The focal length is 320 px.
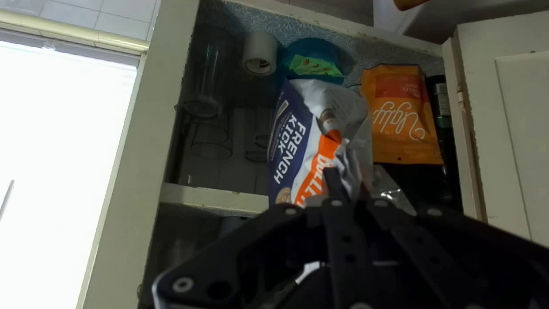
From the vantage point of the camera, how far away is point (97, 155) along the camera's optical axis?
24.68 inches

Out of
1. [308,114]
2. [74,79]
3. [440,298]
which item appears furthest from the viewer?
[74,79]

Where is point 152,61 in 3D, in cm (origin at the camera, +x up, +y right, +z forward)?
(10.8, -14.1, 37.9)

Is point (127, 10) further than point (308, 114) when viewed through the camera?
Yes

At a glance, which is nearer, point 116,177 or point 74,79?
point 116,177

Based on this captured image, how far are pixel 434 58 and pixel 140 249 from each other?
1.762 feet

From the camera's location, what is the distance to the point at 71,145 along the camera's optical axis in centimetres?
62.1

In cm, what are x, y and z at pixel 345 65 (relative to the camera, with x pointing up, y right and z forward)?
(16.0, 12.8, 58.4)

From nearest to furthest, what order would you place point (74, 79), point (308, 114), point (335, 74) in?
point (308, 114) < point (335, 74) < point (74, 79)

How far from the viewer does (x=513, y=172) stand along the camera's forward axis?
0.415 metres

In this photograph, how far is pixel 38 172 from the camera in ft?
1.940

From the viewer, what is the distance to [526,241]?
10.3cm

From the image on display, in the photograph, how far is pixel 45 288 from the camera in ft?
1.769

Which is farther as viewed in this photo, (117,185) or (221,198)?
(221,198)

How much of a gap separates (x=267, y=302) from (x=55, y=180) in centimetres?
62.3

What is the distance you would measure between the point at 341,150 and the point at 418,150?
0.421m

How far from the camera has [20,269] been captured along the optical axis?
53.8 centimetres

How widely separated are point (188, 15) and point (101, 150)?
1.168 feet

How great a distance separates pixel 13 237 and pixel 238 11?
0.524 metres

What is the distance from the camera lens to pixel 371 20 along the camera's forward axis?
0.888 m

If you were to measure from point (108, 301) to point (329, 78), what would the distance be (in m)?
0.436

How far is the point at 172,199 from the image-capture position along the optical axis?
0.355 meters

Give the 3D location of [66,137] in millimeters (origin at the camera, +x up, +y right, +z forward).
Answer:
(32, -395, 624)
